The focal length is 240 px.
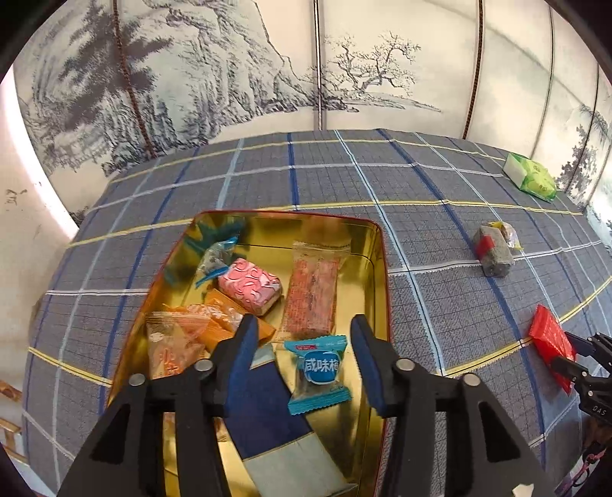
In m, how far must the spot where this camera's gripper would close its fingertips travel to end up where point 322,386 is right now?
0.051

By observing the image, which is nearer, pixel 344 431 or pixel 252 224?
pixel 344 431

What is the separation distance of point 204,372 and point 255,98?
638 mm

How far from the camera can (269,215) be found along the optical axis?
0.700ft

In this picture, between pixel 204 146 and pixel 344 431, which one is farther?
pixel 204 146

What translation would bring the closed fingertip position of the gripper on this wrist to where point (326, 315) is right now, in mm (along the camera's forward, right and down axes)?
(45, 17, 8)

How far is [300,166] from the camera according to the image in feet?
1.188

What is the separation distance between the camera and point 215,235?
0.229m

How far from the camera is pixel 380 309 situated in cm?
16.4

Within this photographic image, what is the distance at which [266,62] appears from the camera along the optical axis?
42.9 centimetres

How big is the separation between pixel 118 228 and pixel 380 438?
16.96 inches

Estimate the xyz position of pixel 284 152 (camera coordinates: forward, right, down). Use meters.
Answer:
(0.401, -0.037, -0.197)

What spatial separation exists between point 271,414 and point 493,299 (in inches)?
9.50

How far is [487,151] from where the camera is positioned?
0.463 metres

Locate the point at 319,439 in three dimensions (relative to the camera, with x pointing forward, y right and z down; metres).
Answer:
(0.120, 0.010, 0.117)

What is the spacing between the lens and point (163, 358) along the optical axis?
0.132m

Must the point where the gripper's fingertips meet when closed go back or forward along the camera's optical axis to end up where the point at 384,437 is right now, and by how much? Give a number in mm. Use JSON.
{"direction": "back", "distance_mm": 35}

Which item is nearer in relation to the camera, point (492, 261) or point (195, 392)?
point (195, 392)

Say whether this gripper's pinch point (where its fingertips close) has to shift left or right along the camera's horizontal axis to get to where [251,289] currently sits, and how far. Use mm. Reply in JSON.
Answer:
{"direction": "left", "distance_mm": 42}

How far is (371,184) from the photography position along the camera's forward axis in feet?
1.058

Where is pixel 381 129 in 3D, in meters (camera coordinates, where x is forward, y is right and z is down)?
(0.473, 0.182, -0.308)

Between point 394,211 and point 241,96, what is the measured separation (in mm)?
500

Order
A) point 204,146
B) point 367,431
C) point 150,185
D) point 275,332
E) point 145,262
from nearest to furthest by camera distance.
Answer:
point 367,431
point 275,332
point 145,262
point 150,185
point 204,146

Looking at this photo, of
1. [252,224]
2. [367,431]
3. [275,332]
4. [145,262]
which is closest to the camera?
[367,431]

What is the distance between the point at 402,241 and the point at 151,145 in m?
0.688

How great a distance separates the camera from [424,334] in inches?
6.97

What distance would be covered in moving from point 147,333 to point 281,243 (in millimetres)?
155
